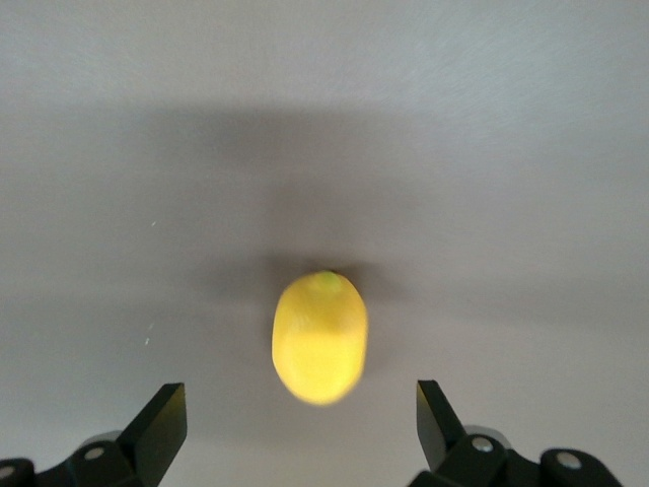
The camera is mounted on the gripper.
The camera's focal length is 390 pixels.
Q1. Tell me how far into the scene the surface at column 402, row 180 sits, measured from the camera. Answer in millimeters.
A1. About 246 millimeters.

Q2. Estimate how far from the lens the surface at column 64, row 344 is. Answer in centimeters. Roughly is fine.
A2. It's roughly 32 centimeters from the lens.

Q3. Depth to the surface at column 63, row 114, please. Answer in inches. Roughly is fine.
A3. The depth is 10 inches.

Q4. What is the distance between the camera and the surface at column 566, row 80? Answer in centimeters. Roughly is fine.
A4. The camera is 22 centimeters from the surface at column 566, row 80.

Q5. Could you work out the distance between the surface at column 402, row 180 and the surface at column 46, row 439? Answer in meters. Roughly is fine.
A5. Approximately 0.39 meters.

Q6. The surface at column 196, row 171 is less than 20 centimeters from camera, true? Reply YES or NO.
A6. NO

